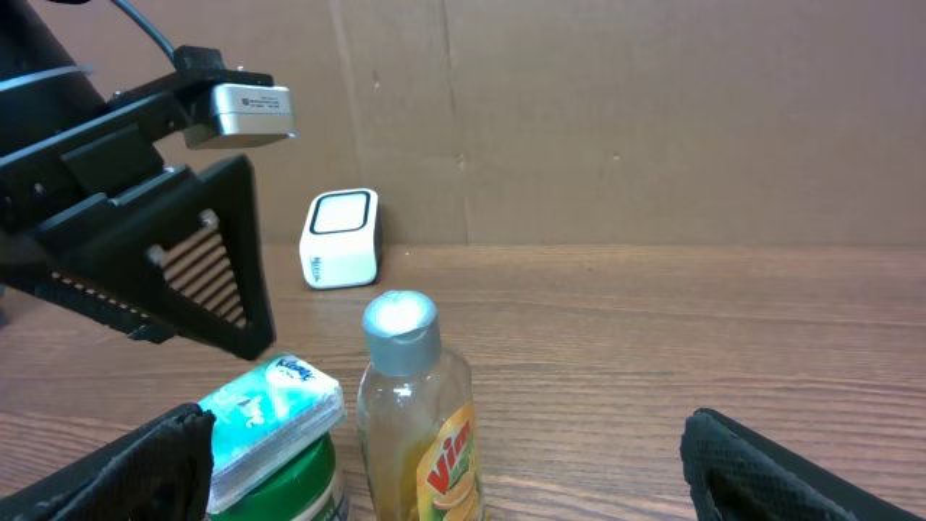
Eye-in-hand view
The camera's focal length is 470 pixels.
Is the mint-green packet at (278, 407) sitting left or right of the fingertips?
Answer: From what I can see, left.
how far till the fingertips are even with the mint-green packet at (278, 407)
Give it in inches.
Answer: 3.9 inches in the pointing direction.
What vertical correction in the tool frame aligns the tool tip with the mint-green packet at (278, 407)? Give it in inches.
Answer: The gripper should go 3.4 inches down.
